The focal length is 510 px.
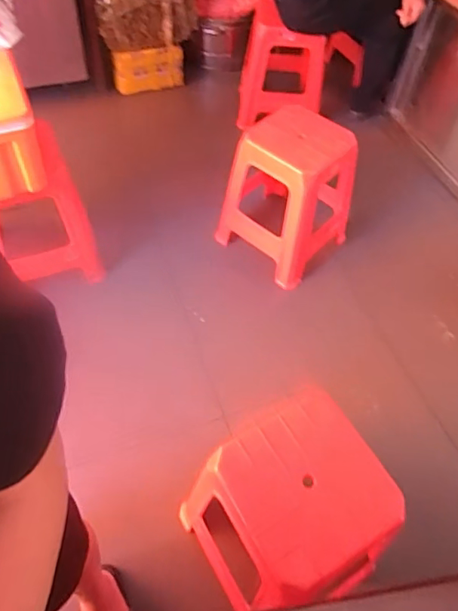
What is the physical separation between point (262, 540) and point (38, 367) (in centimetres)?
74.4

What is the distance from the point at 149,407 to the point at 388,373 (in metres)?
0.747

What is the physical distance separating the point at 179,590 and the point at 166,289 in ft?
2.894

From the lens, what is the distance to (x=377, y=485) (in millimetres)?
961

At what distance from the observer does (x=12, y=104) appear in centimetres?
118.9

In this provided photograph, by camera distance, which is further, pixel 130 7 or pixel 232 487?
pixel 130 7

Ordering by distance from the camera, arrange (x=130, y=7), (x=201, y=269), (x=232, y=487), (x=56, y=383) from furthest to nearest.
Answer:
(x=130, y=7) → (x=201, y=269) → (x=232, y=487) → (x=56, y=383)

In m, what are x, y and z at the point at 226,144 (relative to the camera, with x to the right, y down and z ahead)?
(-0.012, -0.826, 2.559)

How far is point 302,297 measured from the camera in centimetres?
180.1

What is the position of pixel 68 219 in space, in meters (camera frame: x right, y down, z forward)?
(-0.516, -0.276, 1.615)

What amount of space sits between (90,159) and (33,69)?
45.0 cm

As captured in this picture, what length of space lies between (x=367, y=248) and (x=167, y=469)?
1048 millimetres

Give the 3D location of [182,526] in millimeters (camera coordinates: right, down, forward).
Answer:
(-116, 550, 1323)

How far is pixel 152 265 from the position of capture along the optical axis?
1776 mm

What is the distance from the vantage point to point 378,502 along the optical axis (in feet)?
3.111

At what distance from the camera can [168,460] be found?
1394mm

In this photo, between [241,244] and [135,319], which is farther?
[241,244]

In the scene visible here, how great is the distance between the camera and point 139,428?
142.7cm

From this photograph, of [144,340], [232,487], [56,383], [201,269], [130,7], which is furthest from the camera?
[130,7]

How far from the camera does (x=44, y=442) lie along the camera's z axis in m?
0.329

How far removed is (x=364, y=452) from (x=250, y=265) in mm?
963

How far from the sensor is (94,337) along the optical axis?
5.103ft

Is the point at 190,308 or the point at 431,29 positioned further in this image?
the point at 431,29
